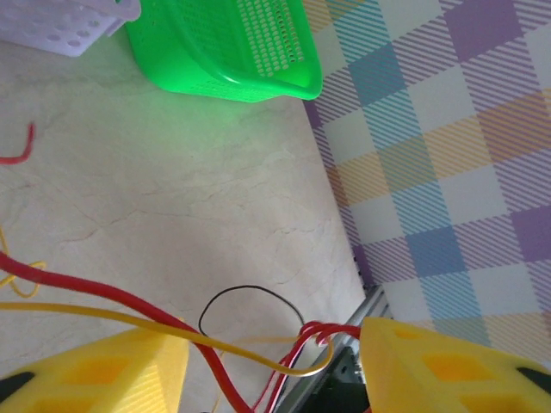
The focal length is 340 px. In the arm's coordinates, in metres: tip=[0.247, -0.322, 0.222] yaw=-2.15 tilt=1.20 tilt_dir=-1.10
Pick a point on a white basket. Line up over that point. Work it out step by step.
White basket: at (58, 26)
Going straight down, the gripper lands at: (6, 364)
Gap right in the picture ≈ -0.052 m, ignoring height (the point only appears right of the landing spot because of the viewpoint)
Gap up in the picture ≈ 0.215 m
Picture right, in the arm's axes = (cos(yaw), sin(yaw)) = (cos(-2.15), sin(-2.15)) = (-0.547, -0.837)
Picture up, in the arm's axes = (-sin(yaw), cos(yaw)) = (0.837, -0.547)
Move = gap right · picture right + gap up · picture up = -0.052 · (-0.547, -0.837) + 0.215 · (0.837, -0.547) = (0.208, -0.074) m
Target = tip + move = (0.247, -0.322) + (0.208, -0.074) = (0.455, -0.396) m
Length of the move = √(0.208² + (-0.074)²) = 0.221 m
Lined up before moving (within 0.02 m)? 0.221 ≥ 0.02, so no
